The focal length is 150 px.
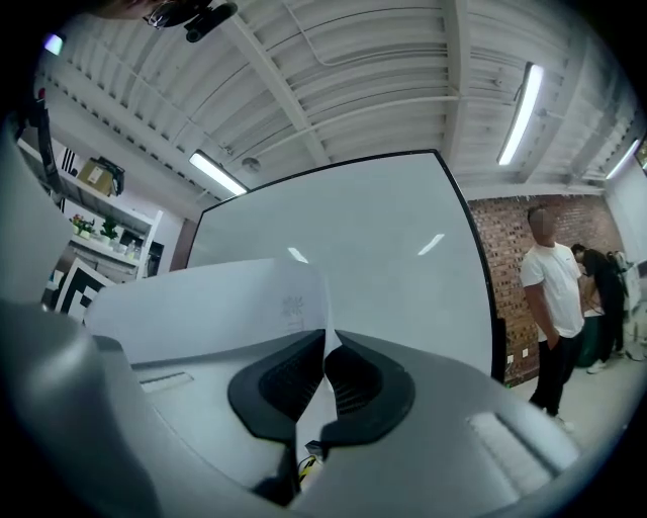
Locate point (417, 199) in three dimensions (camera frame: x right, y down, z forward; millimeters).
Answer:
(264, -160, 372)

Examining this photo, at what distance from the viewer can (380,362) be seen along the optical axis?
62 millimetres

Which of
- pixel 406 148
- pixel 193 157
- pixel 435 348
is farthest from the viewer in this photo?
pixel 406 148

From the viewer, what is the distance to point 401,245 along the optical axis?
0.348 meters

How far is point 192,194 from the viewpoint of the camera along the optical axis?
194.5cm

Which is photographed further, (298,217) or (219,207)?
(219,207)

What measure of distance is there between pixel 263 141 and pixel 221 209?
1.308 m

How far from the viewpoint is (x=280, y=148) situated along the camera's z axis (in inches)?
55.95

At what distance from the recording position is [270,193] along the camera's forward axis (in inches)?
21.89

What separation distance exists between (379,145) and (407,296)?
5.830 ft

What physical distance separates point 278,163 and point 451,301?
1.982 metres

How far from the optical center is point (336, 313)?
345 mm

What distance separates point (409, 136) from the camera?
1.235 metres

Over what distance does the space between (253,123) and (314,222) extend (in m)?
1.617

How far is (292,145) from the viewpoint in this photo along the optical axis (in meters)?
1.398

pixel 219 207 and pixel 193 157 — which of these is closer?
pixel 219 207

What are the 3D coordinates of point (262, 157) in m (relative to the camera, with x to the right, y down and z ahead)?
(-0.679, -1.127, 1.473)
